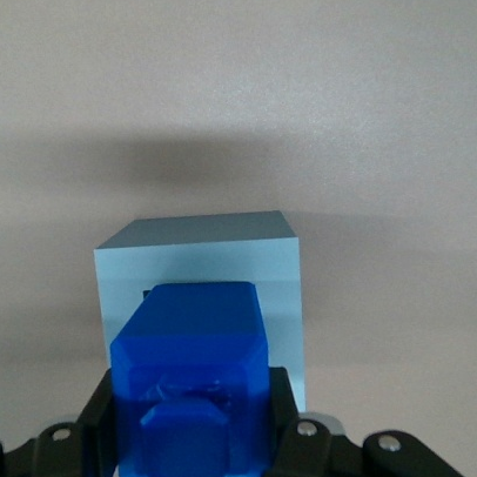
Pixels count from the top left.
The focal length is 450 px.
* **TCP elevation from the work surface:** 12.8 cm
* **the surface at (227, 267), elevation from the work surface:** 7.6 cm
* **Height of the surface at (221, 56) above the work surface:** 0.0 cm
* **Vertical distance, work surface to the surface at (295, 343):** 7.7 cm
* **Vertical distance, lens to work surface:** 27.3 cm
